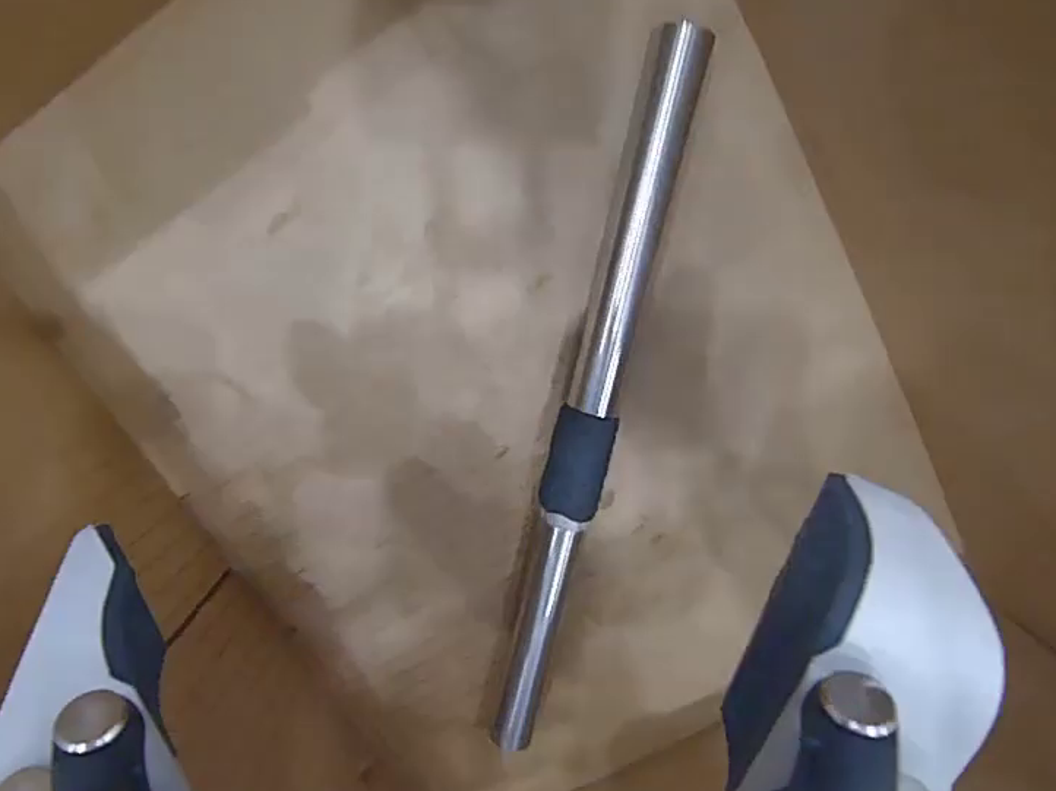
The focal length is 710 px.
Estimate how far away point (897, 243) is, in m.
0.17
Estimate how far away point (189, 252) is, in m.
0.21
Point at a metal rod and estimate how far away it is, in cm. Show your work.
Pixel: (600, 391)
Edges: (505, 751), (684, 21)
Size in pixels = √((684 − 505)² + (751 − 21)²) = 752 px
Physical size ≈ 23.7 cm
Depth = focal length × physical size / size in pixels = 710 × 23.7 / 752 = 22.4 cm
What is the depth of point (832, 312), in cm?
21.2
